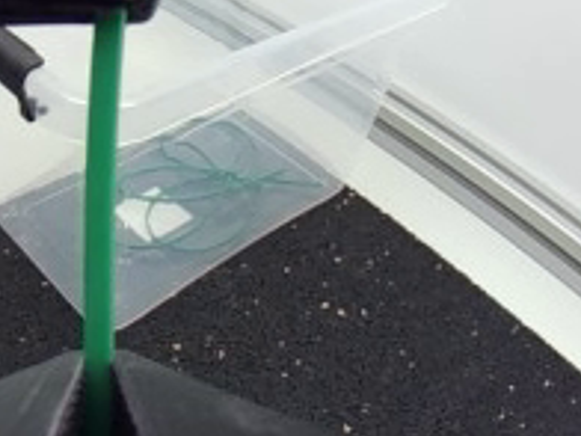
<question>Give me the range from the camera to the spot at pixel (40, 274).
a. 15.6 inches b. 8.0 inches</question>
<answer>a. 15.6 inches</answer>
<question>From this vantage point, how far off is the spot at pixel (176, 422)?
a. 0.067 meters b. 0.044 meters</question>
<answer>a. 0.067 meters</answer>
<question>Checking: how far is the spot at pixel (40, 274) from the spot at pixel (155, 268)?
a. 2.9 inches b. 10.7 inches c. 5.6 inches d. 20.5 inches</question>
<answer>a. 2.9 inches</answer>
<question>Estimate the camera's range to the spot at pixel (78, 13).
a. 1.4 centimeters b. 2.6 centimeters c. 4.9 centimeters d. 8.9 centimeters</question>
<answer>d. 8.9 centimeters</answer>
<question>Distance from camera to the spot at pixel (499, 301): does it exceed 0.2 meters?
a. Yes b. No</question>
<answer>a. Yes</answer>
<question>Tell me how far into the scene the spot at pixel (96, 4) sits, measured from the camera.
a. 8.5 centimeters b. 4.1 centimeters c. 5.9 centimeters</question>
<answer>a. 8.5 centimeters</answer>
